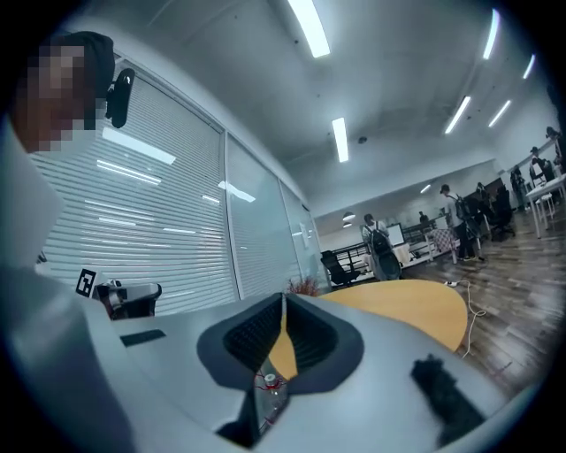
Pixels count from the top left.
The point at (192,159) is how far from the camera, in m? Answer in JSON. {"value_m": 0.685}
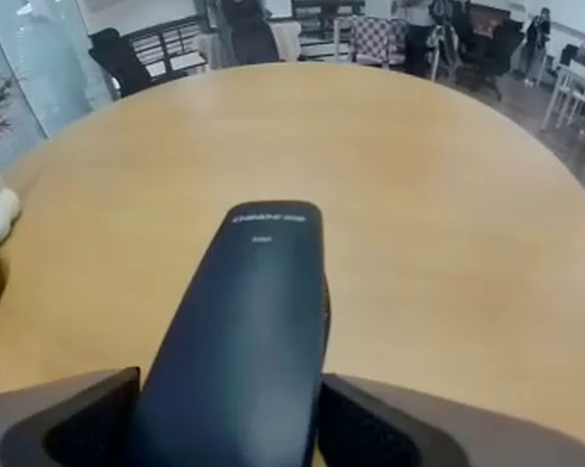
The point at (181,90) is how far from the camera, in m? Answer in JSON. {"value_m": 0.549}
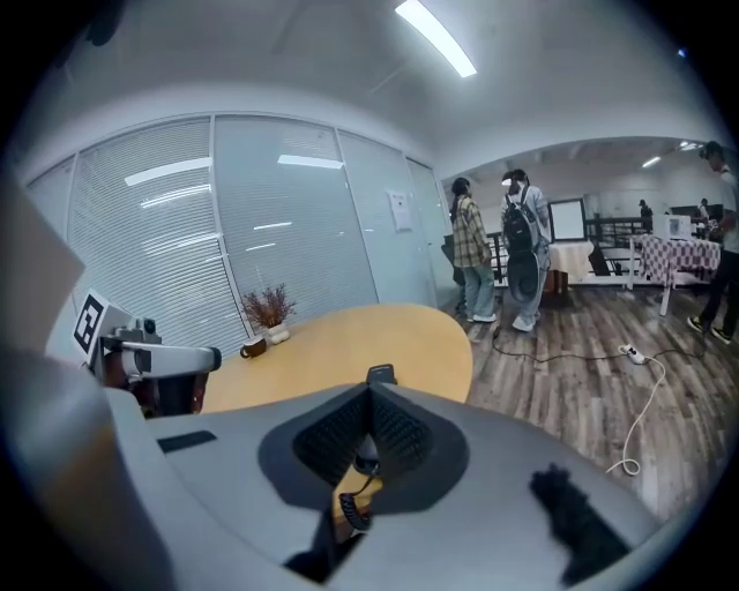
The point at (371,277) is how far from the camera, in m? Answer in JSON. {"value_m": 1.600}
